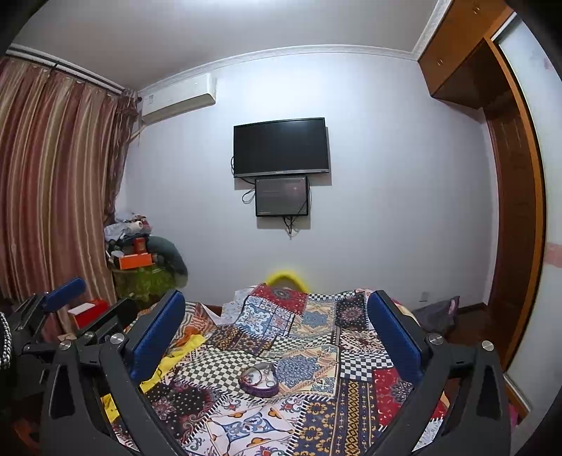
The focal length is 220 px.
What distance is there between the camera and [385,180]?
4.867ft

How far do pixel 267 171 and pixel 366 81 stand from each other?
1213 mm

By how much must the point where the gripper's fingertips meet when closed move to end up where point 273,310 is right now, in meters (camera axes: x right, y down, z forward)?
(-0.003, 0.288, 0.720)

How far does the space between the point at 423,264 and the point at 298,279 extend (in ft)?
3.520

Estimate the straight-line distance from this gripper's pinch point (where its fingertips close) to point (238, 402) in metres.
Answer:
0.445

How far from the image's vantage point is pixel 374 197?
1.515m

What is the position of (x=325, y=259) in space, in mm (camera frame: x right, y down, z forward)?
(397, 216, 1636)

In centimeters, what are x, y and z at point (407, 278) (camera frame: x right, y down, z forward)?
(110.5, 38.5, 151.5)

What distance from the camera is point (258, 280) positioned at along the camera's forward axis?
5.764ft

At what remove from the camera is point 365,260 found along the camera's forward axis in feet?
5.165

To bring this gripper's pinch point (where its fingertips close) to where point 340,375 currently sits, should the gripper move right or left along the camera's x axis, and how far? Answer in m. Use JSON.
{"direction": "right", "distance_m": 0.158}

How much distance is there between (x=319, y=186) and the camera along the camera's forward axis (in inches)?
62.59

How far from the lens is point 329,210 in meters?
1.593

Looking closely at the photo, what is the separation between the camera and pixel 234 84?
162.9 cm

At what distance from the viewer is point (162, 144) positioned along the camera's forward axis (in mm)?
1829

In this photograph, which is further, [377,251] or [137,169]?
[137,169]

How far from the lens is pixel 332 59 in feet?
4.716

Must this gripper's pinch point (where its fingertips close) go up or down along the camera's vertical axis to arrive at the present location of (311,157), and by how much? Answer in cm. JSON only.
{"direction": "up", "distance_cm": 58.4}

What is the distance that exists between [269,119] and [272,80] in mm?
410

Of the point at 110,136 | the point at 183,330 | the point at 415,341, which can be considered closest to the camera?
the point at 415,341

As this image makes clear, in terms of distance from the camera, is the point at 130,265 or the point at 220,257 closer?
the point at 130,265

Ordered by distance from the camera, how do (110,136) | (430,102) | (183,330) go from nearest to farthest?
(183,330) → (430,102) → (110,136)

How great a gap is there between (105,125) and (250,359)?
7.787ft

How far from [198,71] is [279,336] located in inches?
92.29

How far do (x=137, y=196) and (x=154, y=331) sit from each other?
2335mm

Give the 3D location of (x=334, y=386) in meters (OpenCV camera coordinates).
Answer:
(0.136, 0.346, 0.379)

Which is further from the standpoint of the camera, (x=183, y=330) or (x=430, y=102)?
(x=430, y=102)
